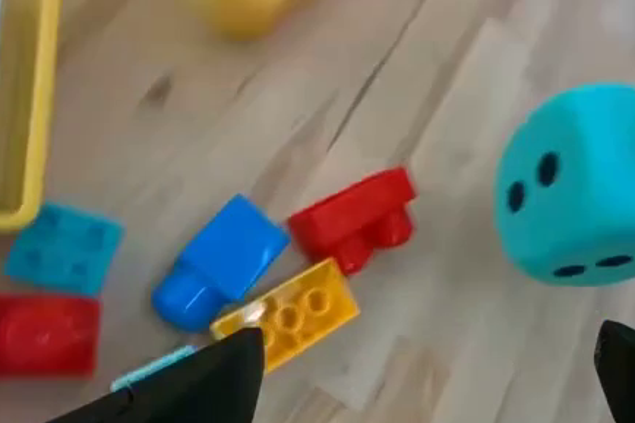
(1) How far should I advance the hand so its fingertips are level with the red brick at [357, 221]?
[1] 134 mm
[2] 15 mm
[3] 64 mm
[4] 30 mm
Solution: [1] 134 mm
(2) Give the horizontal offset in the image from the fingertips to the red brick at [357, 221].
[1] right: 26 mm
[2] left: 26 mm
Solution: [2] left: 26 mm
